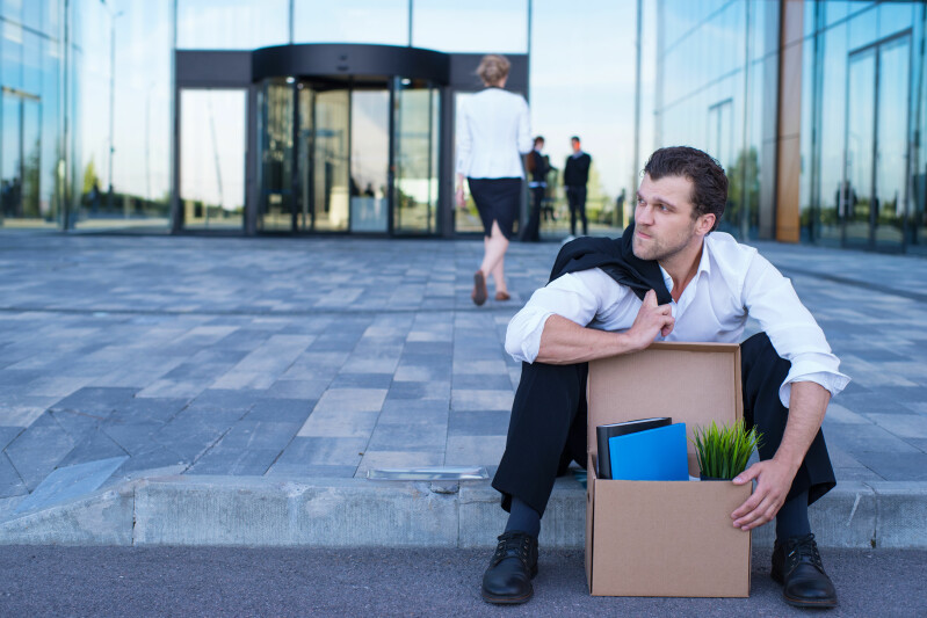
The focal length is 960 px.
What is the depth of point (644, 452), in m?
2.496
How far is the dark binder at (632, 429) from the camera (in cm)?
248.6
